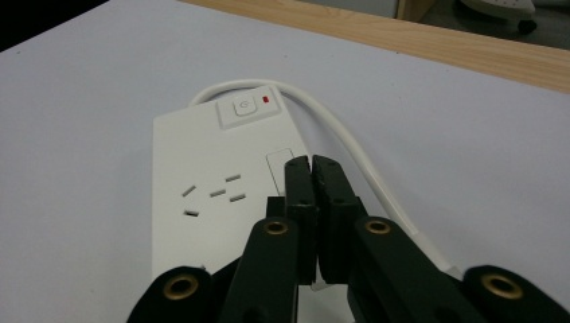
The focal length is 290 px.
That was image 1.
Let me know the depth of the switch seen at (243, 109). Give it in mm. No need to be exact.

Close to 180 mm.

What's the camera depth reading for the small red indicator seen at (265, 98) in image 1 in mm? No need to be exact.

Approximately 184 mm.

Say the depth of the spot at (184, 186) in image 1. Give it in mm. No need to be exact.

It's roughly 151 mm from the lens.

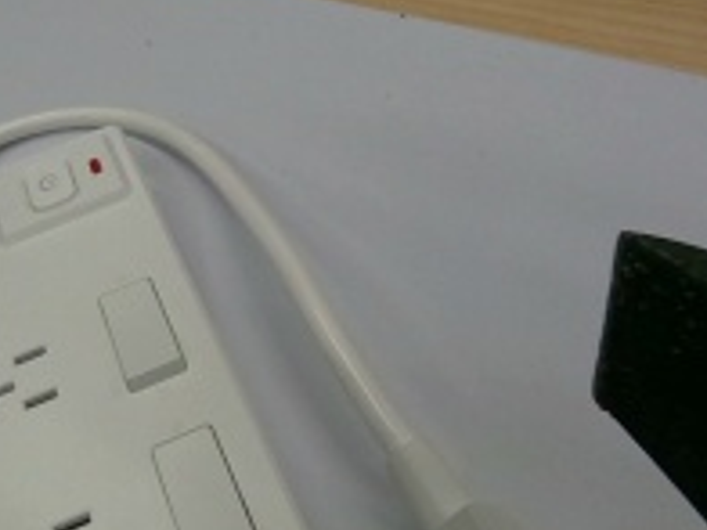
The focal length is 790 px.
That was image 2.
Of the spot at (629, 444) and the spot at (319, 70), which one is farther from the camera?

It's the spot at (319, 70).

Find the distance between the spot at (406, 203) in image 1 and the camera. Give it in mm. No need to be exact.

Estimated at 156 mm.

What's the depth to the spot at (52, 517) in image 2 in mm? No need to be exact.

153 mm.

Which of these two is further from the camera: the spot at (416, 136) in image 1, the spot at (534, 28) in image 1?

I think the spot at (534, 28) in image 1.

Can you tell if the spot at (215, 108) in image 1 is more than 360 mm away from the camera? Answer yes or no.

no

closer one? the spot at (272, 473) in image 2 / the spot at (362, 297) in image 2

It looks like the spot at (272, 473) in image 2 is nearer.

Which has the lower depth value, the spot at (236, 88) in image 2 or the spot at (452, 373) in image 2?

The spot at (452, 373) in image 2 is closer to the camera.

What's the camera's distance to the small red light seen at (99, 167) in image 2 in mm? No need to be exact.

That's 211 mm.

